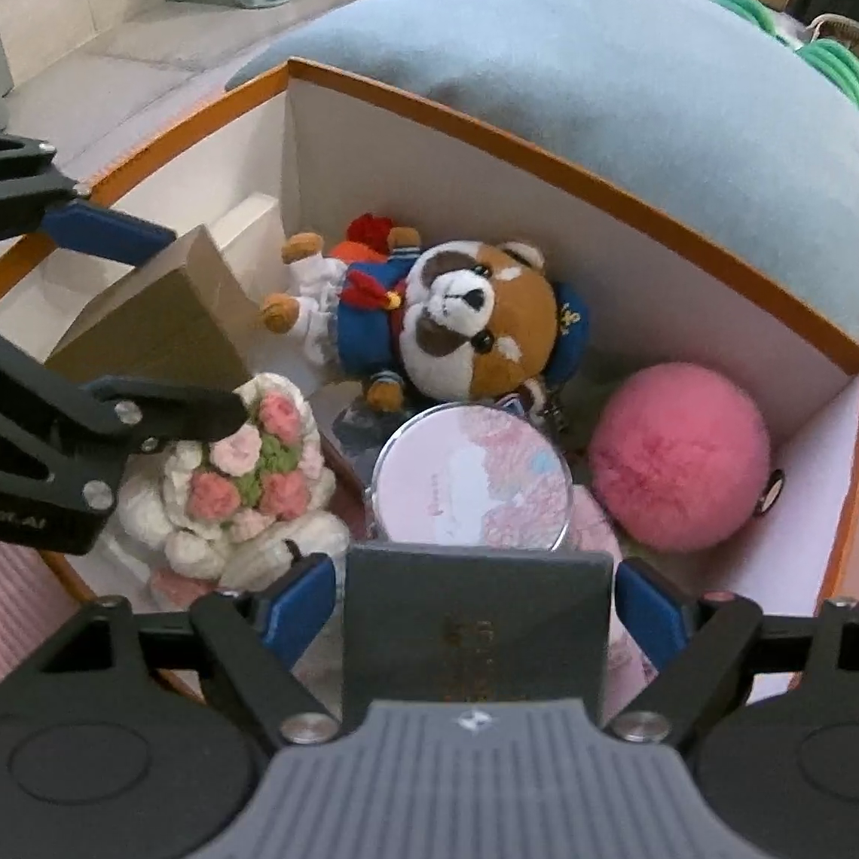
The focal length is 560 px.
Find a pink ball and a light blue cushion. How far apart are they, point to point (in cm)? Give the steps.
Pink ball: pixel (681, 449), depth ~ 19.6 cm
Light blue cushion: pixel (614, 68), depth ~ 22.7 cm
Difference in the image plane ~ 18.8 cm
Depth difference = 22.7 - 19.6 = 3.1 cm
Total distance = sqrt(difference in the image plane**2 + depth difference**2) = sqrt(18.8**2 + 3.1**2) = 19.1 cm
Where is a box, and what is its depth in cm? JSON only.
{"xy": [178, 319], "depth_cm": 14.7}
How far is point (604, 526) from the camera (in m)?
0.209
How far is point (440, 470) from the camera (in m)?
0.185
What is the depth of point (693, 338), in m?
0.205
